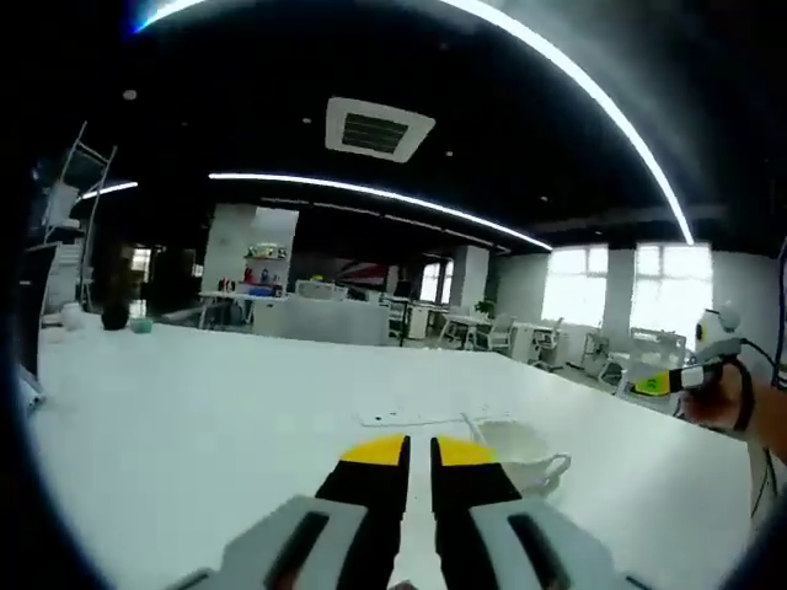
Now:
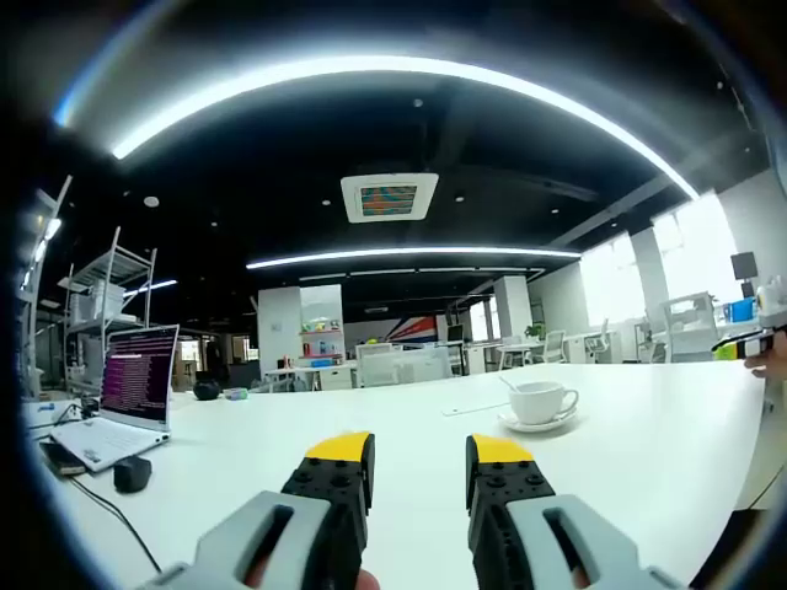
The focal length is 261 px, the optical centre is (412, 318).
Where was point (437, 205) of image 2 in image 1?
[423, 153]
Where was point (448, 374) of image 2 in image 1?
[384, 335]
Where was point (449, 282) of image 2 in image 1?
[411, 235]
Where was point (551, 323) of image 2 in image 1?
[503, 305]
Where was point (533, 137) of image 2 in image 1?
[551, 118]
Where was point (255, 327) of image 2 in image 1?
[205, 242]
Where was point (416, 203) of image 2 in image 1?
[401, 144]
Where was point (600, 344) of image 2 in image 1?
[548, 340]
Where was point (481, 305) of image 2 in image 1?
[437, 266]
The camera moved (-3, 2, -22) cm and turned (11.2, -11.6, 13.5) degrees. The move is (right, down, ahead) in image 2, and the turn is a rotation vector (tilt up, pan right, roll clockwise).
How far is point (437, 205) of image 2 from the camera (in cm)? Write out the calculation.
Same point in image 1: (423, 153)
Lens distortion: too large to triangulate
Depth: about 303.7 cm
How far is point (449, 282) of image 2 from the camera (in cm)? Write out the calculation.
Same point in image 1: (411, 235)
Lens distortion: small
Corrected for the turn = (411, 235) rotated by (-11.2, 11.6, -13.5) degrees = (450, 284)
Shift in y = 284 - 282 = 2 px, too small to triangulate
Depth: about 593.9 cm
